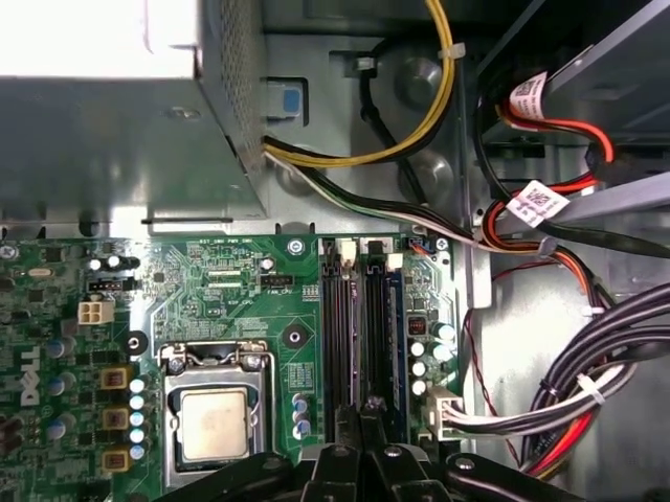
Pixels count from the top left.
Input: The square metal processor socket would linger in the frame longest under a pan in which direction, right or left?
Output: left
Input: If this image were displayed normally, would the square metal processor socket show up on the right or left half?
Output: left
